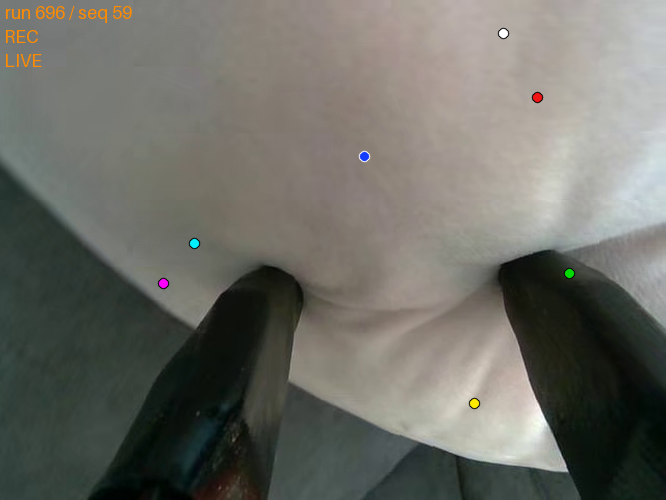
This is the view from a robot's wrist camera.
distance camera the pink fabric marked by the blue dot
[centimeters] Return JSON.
{"answer_cm": 6.9}
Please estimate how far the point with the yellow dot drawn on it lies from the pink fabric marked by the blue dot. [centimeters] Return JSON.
{"answer_cm": 8.0}
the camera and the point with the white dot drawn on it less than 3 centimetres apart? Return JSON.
{"answer": false}
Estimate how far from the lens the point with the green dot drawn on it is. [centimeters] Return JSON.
{"answer_cm": 7.4}
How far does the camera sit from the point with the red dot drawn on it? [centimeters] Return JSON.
{"answer_cm": 6.2}
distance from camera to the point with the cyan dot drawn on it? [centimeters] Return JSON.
{"answer_cm": 8.9}
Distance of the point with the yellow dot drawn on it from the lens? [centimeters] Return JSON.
{"answer_cm": 11.3}
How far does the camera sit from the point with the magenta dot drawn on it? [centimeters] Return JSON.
{"answer_cm": 10.1}
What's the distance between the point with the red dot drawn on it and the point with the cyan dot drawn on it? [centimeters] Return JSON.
{"answer_cm": 6.9}
